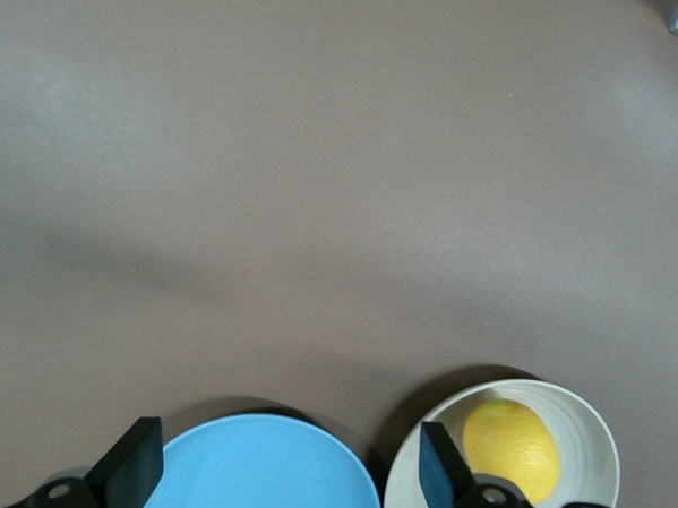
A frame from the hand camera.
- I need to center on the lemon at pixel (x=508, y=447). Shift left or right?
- Right.
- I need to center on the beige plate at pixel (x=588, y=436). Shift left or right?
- Right.
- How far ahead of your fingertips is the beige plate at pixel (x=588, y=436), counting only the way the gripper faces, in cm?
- Approx. 18.3 cm.
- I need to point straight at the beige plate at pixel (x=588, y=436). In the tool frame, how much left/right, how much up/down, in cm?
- Right by 22.9 cm, then down by 8.4 cm.
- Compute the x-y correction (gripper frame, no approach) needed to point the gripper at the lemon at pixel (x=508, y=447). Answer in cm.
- Right by 14.1 cm, then down by 6.8 cm.
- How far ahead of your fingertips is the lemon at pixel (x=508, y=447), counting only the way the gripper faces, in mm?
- Approx. 132 mm.
